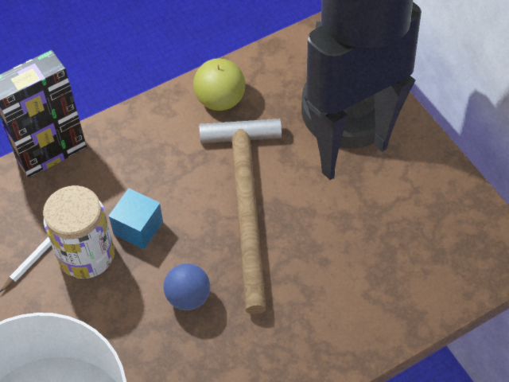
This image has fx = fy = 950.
What's the distance to the ball at column 186, row 286 from the camera position? Tell me briefly.
Somewhere near 44.1 inches.
What's the distance to the jar at column 79, row 231 from the camera position? Tell me briefly.
Somewhere near 43.1 inches.
What's the distance to the surface at column 361, row 134 from the camera position? Tell me briefly.
Somewhere near 49.7 inches.
What's the distance to the box at column 40, row 114 from the camera position? Tell me briefly.
Somewhere near 46.6 inches.
